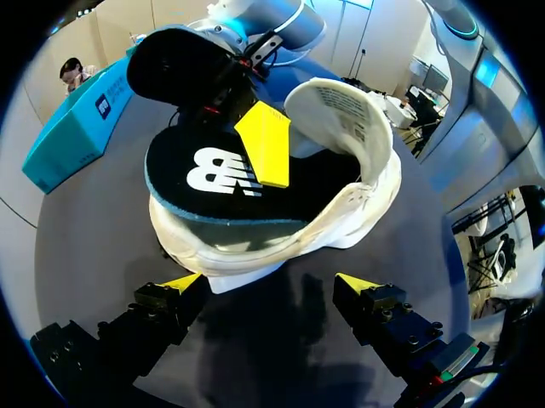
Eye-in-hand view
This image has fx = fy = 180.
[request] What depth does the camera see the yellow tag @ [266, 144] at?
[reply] approx. 8.5 centimetres
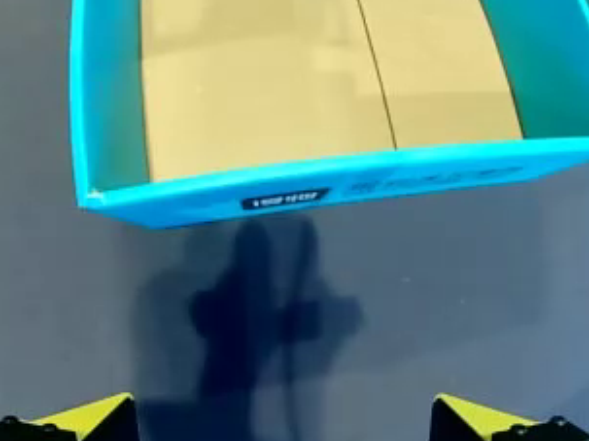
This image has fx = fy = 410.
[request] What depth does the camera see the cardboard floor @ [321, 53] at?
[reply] approx. 35.3 centimetres
